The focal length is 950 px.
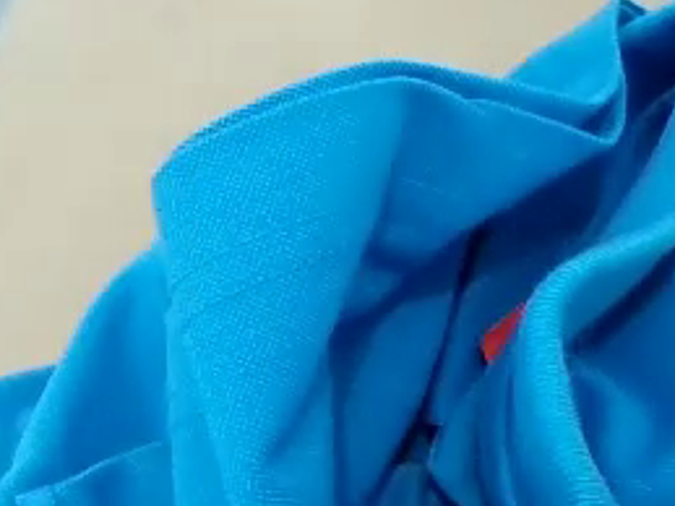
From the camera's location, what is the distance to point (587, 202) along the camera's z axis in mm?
191

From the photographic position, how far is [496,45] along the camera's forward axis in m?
0.342

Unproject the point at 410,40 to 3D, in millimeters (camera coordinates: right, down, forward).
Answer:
(25, -80, 350)

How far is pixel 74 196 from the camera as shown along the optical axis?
14.05 inches

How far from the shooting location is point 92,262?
34.6 cm

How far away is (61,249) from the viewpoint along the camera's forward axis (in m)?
0.351

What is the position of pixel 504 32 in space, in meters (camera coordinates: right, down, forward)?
(0.060, -0.082, 0.343)

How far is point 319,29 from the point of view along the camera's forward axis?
35.9 centimetres

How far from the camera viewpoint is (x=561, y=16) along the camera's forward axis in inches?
13.41

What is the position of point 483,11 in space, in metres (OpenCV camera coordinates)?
(0.052, -0.091, 0.348)

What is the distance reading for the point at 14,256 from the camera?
354 millimetres

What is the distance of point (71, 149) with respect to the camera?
0.364 m
